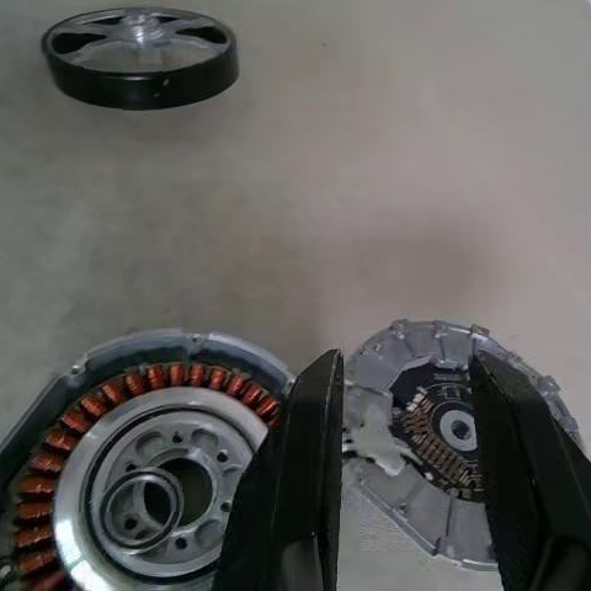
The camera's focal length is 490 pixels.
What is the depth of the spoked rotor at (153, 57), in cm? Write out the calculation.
Real size ≈ 8.0 cm
Edges: (48, 64), (236, 53)
Size in pixels = √((236 − 48)² + (64 − 53)²) = 188 px
Distance from the camera = focal length × real size / size in pixels = 490 × 8.0 / 188 = 20.9 cm
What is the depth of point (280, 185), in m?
0.233
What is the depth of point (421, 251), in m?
0.240
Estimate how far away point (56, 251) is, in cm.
17.4
